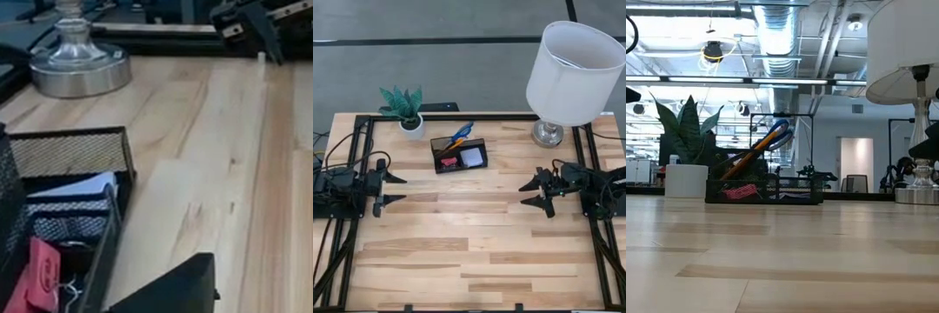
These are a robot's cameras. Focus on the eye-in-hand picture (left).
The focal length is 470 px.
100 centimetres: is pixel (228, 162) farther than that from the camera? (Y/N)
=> N
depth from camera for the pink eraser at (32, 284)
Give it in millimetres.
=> approx. 309 millimetres
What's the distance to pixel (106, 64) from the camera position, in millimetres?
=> approx. 647 millimetres
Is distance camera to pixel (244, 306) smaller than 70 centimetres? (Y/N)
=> Y
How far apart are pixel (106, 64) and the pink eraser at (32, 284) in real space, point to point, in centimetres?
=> approx. 39.1 centimetres
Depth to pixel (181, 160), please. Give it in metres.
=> approx. 0.471 metres
